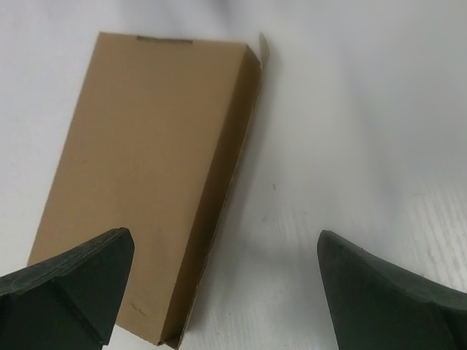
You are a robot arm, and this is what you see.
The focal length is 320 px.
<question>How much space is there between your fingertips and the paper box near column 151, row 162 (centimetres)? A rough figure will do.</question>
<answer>10</answer>
